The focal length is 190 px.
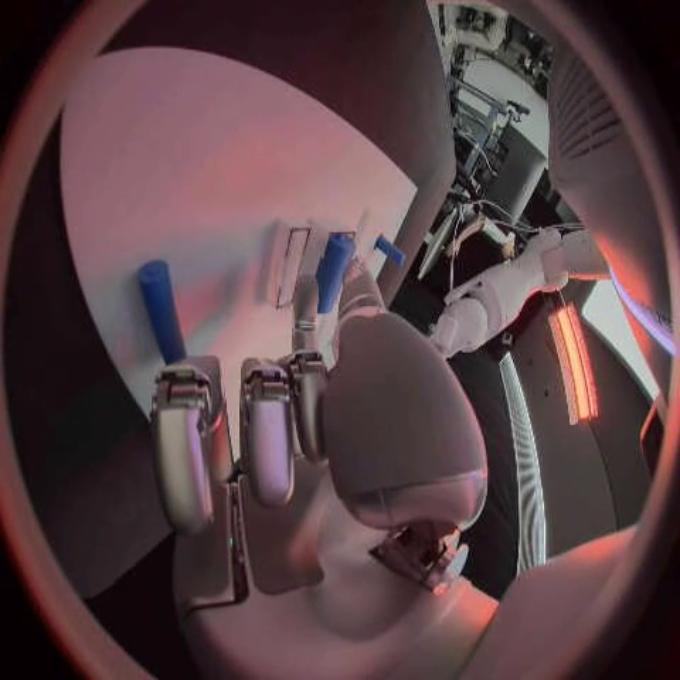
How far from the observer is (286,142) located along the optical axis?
84 millimetres

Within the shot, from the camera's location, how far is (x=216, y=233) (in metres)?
0.084

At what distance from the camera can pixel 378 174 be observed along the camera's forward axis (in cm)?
17.2

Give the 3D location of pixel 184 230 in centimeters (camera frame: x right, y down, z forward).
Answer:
(-7.2, -4.2, 6.8)

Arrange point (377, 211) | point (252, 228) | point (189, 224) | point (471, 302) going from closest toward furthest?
point (189, 224)
point (252, 228)
point (377, 211)
point (471, 302)

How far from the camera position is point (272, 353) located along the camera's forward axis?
0.658ft

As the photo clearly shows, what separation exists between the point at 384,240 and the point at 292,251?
16.2 centimetres

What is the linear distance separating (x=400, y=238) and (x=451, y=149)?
232mm

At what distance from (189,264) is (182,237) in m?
0.013

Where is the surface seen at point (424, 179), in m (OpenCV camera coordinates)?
(0.164, -0.236, 0.281)

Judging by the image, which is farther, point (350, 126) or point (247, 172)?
point (350, 126)

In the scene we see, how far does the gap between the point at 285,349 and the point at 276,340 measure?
1.00 inches

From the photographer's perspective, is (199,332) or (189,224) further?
(199,332)

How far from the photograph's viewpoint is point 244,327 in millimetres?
142

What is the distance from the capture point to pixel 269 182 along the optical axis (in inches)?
3.63

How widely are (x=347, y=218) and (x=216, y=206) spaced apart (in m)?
0.130

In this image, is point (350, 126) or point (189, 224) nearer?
point (189, 224)

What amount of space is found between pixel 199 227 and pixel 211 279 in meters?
0.028

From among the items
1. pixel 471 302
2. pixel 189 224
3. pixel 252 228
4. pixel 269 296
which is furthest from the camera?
pixel 471 302

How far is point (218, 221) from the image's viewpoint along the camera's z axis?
0.267ft

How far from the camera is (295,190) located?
11.0 centimetres

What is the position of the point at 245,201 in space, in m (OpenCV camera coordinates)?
(-0.049, -0.061, 0.088)

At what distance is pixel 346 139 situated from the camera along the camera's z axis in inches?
4.49
